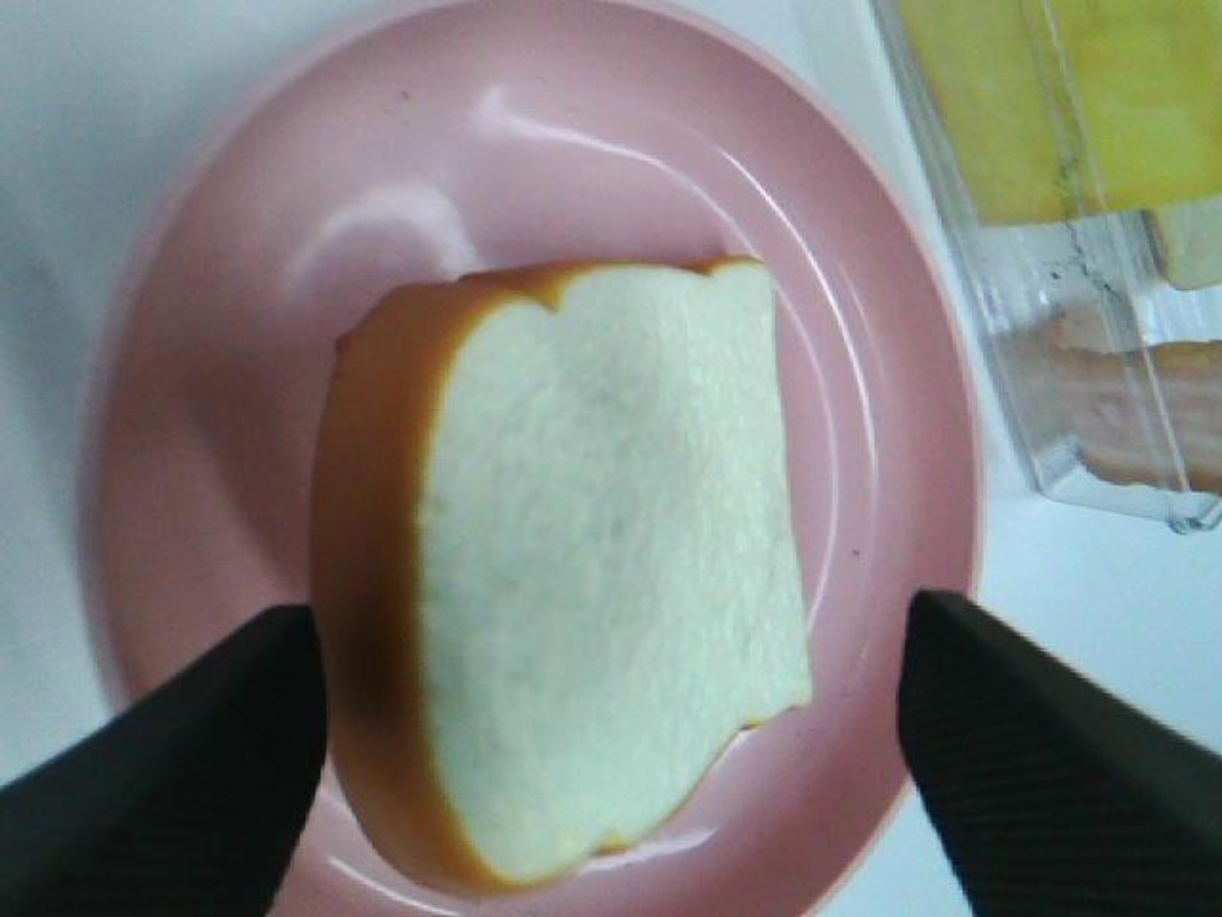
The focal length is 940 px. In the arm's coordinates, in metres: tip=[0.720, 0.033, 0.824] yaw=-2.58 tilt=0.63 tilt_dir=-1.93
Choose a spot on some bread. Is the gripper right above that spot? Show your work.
Bread: at (587, 530)
Spot straight below the gripper: (400, 571)
Gap right in the picture ~ 0.014 m
Gap up in the picture ~ 0.014 m
Picture right, in the arm's axes = (cos(yaw), sin(yaw)) = (cos(-2.58), sin(-2.58)) = (-0.846, -0.533)
Picture up, in the arm's axes = (-sin(yaw), cos(yaw)) = (0.533, -0.846)
Move = gap right * picture right + gap up * picture up = 0.014 * (-0.846, -0.533) + 0.014 * (0.533, -0.846) = (-0.004, -0.019) m
Goal = tip + move = (0.720, 0.033) + (-0.004, -0.019) = (0.716, 0.014) m
Length of the move = sqrt((-0.004)**2 + (-0.019)**2) = 0.019 m
Lined up (within 0.02 m)? 0.019 < 0.02, so yes
